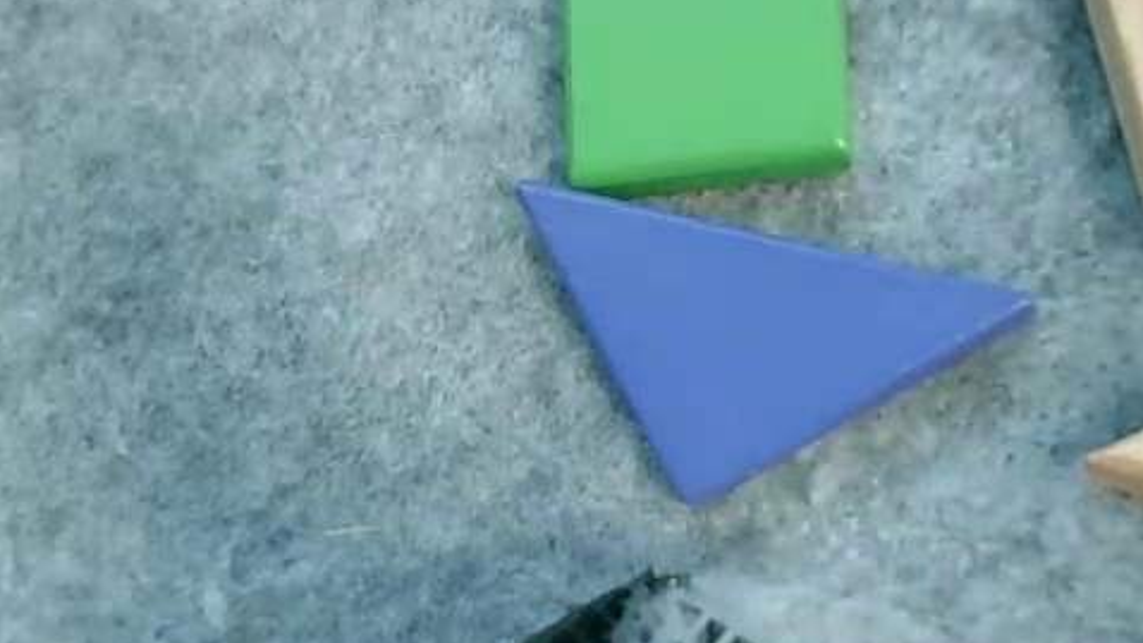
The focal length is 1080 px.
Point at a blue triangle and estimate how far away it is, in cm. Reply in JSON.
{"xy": [742, 338], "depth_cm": 12.7}
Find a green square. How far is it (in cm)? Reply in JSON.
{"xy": [704, 3], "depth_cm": 13.1}
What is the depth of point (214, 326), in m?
0.15
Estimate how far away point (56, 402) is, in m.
0.15
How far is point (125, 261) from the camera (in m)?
0.15
